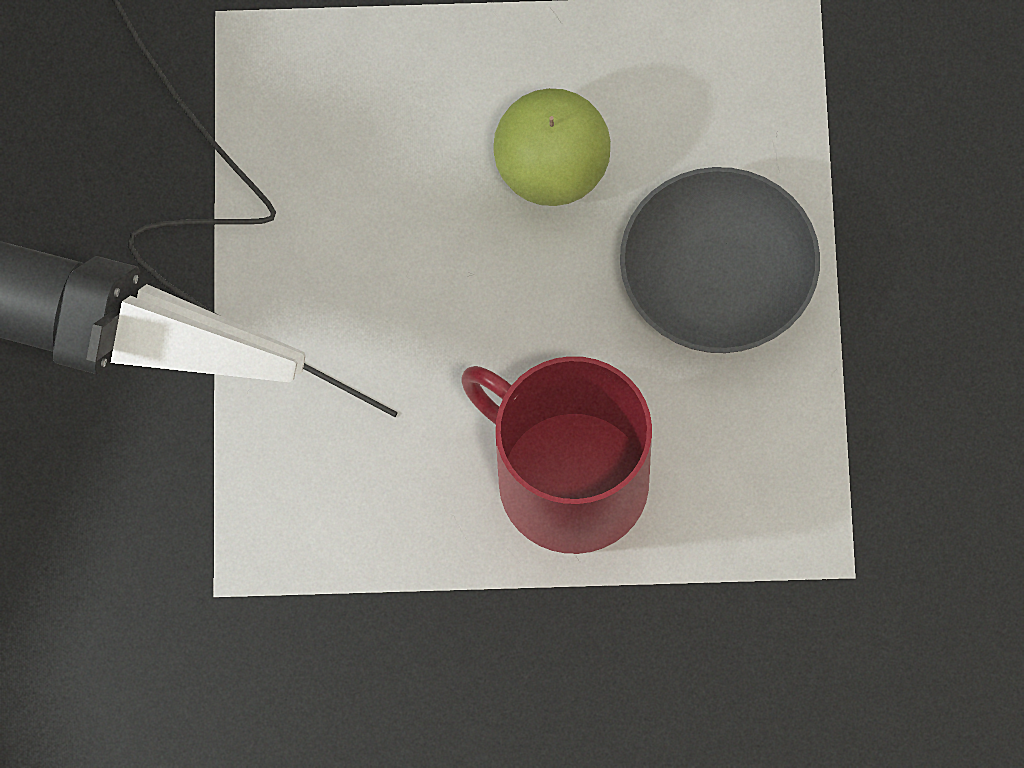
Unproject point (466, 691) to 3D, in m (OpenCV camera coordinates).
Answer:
(-0.027, 0.181, 2.153)

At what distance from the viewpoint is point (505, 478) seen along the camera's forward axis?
6.970 ft

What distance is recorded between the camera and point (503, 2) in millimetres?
2307

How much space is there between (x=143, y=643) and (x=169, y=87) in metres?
0.36

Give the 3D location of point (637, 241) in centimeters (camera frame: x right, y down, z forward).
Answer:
(7.6, -8.7, 222.7)

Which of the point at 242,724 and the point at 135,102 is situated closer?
the point at 242,724

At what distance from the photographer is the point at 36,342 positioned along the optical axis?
199.0 centimetres

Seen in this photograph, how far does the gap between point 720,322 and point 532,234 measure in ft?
0.42

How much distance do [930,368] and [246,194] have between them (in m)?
0.43

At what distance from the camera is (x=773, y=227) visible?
2.24 m

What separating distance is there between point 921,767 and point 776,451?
211mm

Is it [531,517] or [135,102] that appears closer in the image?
[531,517]

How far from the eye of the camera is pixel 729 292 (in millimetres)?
2232

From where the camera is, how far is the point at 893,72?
2.29 meters

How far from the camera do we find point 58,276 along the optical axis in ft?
6.50

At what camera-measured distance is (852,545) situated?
218.0 cm
